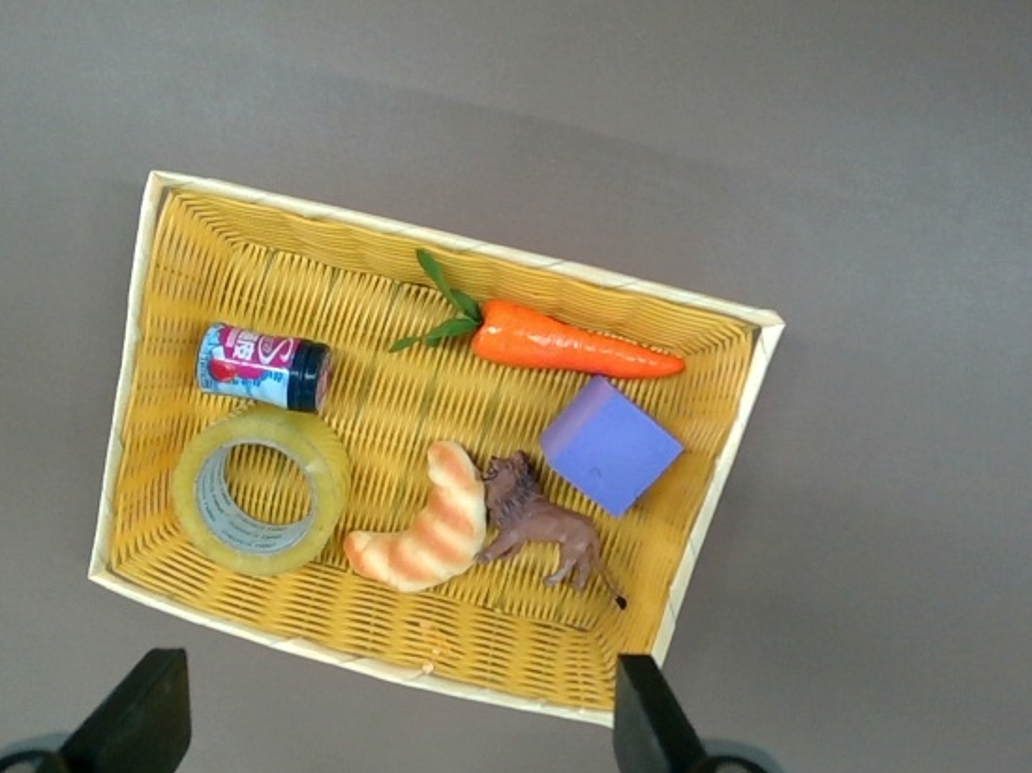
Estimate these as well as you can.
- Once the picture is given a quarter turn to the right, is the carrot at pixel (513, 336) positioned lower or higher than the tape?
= lower
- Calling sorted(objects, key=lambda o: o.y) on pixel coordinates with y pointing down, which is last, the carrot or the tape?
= the tape
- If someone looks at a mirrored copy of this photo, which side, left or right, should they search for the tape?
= right
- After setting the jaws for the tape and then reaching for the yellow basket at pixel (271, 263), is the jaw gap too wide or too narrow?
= too narrow
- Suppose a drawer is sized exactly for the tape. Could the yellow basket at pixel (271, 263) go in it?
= no
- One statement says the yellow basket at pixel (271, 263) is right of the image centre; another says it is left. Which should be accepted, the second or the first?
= the second
